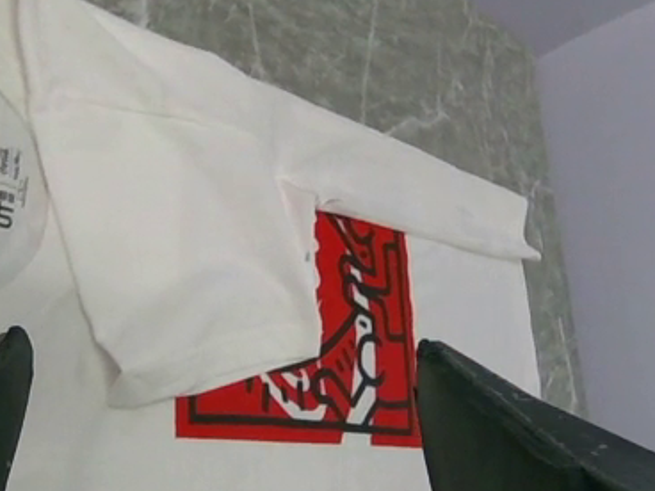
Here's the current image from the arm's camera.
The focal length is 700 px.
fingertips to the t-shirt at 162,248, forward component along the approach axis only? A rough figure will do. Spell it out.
Two hundred sixteen millimetres
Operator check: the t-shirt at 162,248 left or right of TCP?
Left
